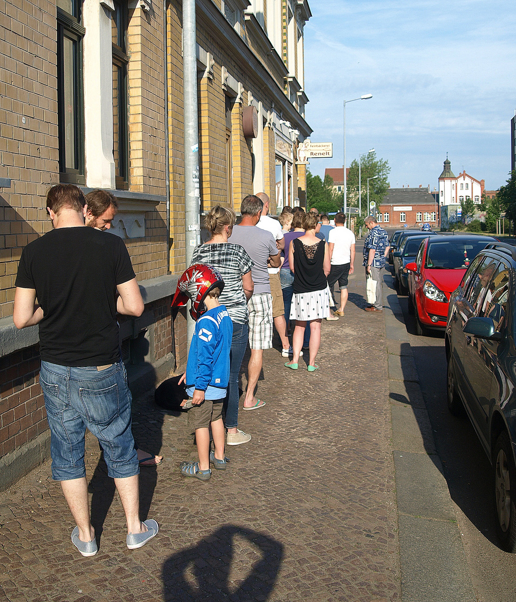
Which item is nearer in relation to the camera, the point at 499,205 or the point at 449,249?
the point at 449,249

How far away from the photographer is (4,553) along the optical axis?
10.7 feet

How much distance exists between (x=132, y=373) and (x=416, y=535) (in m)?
3.61

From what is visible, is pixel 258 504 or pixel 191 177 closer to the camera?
pixel 258 504

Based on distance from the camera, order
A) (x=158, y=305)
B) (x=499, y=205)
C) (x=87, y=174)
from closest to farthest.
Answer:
(x=87, y=174) < (x=158, y=305) < (x=499, y=205)

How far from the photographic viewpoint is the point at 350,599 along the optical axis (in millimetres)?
2955

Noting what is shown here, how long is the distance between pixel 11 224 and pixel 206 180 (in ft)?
18.3

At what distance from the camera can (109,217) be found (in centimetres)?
375

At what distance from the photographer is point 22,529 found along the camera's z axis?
11.6 feet

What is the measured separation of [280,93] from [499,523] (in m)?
14.4

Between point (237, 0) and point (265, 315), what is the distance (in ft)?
25.9

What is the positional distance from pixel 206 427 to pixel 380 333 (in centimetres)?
645

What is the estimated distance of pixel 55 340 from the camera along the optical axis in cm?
308

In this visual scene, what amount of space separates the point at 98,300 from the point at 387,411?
3800 millimetres

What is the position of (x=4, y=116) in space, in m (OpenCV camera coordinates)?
(-1.73, -1.26, 4.15)

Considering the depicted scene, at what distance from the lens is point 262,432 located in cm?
530

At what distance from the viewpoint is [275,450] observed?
4.88 metres

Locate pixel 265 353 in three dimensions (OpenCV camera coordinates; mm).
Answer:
(109, 728, 8508)

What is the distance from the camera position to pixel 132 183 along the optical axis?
268 inches

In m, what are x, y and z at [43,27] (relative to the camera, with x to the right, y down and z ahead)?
(-1.64, -2.09, 4.66)

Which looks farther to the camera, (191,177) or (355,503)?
(191,177)

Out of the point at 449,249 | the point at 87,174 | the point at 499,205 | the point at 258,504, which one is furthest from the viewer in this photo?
the point at 499,205

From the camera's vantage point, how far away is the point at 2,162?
4.16m
